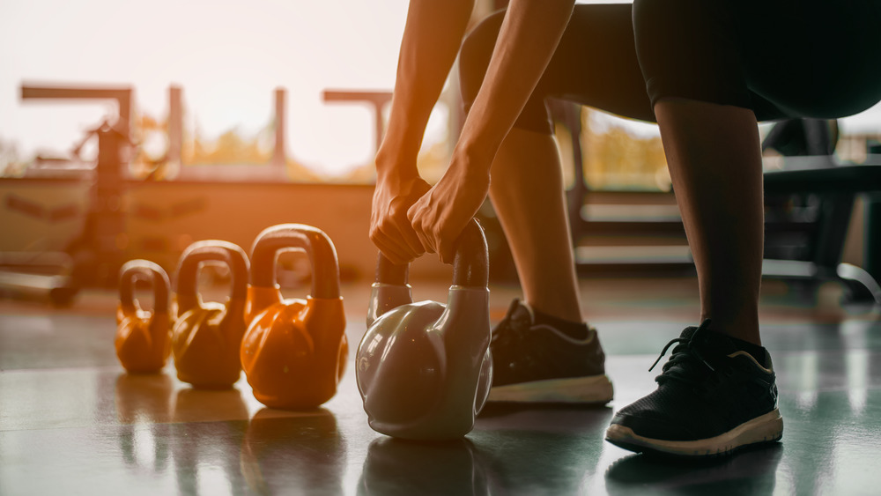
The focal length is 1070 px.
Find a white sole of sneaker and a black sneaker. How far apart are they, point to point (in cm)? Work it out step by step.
White sole of sneaker: at (702, 447), depth ≈ 135.7 cm
Black sneaker: at (702, 401), depth ≈ 139.4 cm
Difference across the image ≈ 5.4 cm
Depth difference = 139.4 - 135.7 = 3.7 cm
Straight-line distance = √(difference across the image² + depth difference²) = √(5.4² + 3.7²) = 6.5 cm
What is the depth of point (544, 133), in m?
1.785
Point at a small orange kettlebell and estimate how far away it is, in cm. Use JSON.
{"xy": [294, 326], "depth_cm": 162.6}
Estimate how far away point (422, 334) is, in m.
1.391
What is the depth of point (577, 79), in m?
1.731
